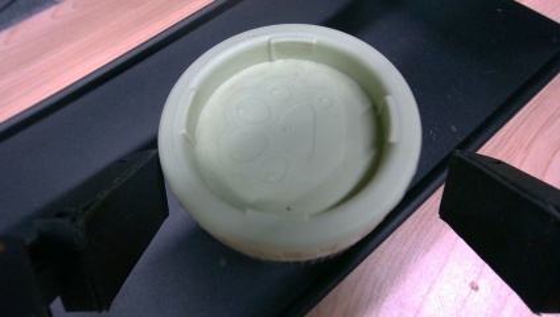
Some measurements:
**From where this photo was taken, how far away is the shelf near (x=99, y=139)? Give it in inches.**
About 7.1 in

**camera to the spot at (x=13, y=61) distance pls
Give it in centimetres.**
About 23.3 cm

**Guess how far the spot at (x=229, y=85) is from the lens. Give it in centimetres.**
About 10.8 cm

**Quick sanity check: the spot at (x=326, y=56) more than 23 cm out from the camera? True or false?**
False

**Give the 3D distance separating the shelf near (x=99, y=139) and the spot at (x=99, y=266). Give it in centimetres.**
About 14.5 cm

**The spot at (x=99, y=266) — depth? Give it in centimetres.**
About 6.1 cm

